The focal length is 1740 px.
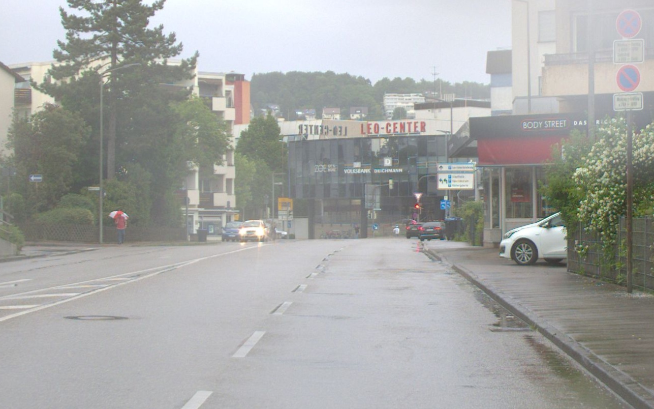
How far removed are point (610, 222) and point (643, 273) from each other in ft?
13.4

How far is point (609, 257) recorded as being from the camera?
3108cm

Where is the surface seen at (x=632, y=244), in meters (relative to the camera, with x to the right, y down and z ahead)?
(4.93, 0.65, 28.01)

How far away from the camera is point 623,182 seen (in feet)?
92.2

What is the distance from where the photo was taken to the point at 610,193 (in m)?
29.0

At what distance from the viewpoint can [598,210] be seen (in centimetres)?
3000

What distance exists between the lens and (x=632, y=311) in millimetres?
21136

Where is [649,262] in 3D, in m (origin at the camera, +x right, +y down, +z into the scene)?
(4.87, 0.86, 26.26)

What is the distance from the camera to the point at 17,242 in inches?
2126

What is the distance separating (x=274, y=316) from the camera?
21.5 m

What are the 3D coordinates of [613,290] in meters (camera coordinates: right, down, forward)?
(4.30, 1.28, 26.11)

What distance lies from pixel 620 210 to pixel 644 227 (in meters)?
2.66

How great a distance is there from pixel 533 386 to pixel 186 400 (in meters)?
2.88

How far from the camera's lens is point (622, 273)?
29163 mm

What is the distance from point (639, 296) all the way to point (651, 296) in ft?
0.54

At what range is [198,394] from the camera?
42.6 feet
